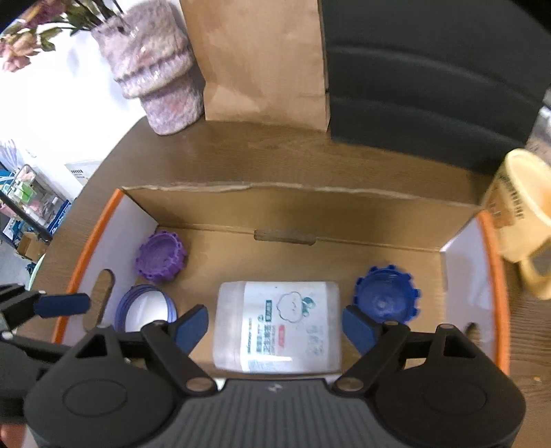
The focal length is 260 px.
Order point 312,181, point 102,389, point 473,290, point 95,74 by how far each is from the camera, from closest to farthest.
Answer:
point 102,389 → point 473,290 → point 312,181 → point 95,74

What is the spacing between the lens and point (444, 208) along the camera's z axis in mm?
156

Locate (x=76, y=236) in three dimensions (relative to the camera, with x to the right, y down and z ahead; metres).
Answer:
(-0.311, -0.019, 0.308)

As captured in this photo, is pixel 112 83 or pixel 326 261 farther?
pixel 112 83

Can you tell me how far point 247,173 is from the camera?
0.29 meters

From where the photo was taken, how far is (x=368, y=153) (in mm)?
278

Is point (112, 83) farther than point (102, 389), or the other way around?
point (112, 83)

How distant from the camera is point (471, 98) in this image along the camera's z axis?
6.78 inches

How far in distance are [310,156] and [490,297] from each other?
0.791 ft

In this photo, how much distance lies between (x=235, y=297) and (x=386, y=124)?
0.813 feet

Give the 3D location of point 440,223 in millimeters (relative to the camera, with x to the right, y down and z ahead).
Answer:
(129, -20, 170)

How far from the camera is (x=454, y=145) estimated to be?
0.756 feet

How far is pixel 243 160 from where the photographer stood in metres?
0.31

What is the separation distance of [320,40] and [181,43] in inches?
8.19

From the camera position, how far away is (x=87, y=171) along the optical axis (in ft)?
2.62

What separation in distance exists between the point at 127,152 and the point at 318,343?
448mm

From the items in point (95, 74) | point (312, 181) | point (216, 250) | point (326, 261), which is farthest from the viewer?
point (95, 74)

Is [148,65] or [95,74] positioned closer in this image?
[148,65]

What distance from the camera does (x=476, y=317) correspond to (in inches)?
5.36

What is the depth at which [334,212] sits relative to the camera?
193 millimetres

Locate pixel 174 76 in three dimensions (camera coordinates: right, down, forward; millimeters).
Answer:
(-149, -250, 289)

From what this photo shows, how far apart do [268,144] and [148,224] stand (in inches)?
7.01

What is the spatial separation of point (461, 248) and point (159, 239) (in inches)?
10.82
